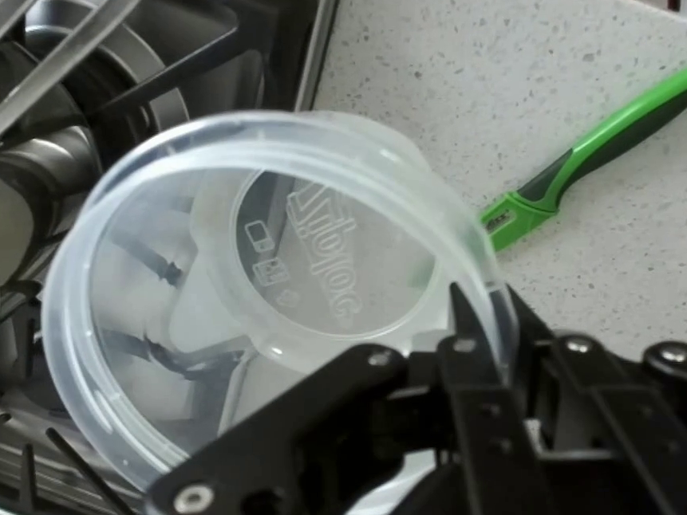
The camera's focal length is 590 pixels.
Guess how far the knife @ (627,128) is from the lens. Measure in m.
That's 0.293 m.
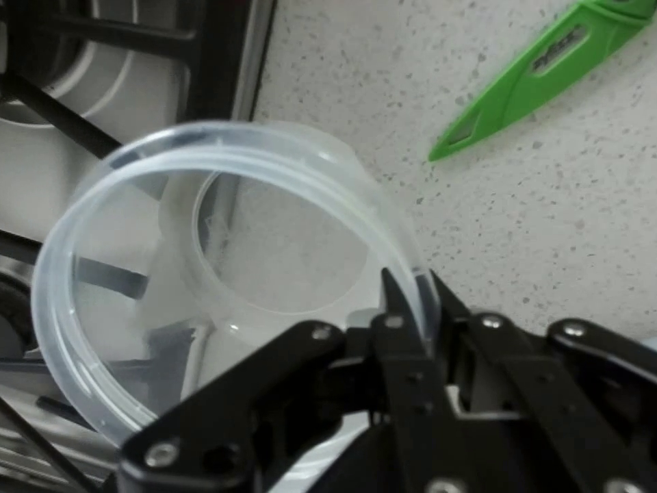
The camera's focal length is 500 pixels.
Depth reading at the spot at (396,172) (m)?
Estimated at 0.260 m.
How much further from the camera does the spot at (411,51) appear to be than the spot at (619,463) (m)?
by 0.156 m
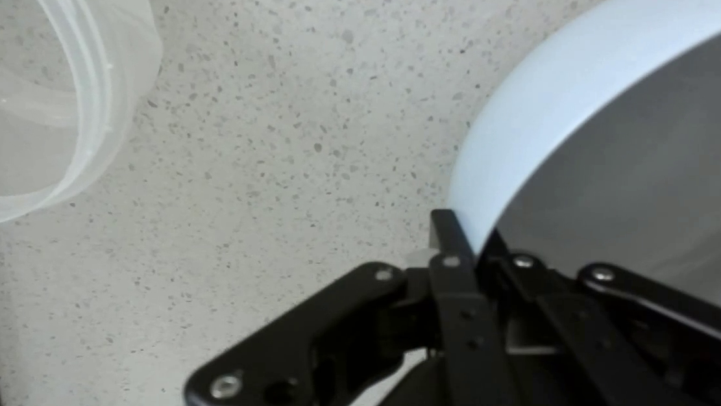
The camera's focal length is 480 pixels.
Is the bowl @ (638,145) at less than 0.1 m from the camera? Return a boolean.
False
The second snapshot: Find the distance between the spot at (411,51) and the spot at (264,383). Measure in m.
It comes to 0.181 m.
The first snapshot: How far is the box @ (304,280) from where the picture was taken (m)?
Approximately 0.211 m.
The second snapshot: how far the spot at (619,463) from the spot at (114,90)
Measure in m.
Around 0.266 m, point to point.
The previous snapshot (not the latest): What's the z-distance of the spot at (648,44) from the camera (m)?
0.218 m, roughly.
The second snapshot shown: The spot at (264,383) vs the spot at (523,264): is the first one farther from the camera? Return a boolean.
False
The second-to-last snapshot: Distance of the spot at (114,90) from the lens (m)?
I'd say 0.260 m.
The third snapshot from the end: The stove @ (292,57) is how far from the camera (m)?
About 0.302 m from the camera.
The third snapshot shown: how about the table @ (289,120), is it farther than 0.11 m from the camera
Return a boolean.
True
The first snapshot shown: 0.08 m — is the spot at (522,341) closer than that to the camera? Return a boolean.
False
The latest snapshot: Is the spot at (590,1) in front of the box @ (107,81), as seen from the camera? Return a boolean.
False
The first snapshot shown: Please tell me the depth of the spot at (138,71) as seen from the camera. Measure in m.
Somewhere near 0.327 m.
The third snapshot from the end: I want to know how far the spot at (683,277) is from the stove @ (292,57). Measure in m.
That's roughly 0.257 m.
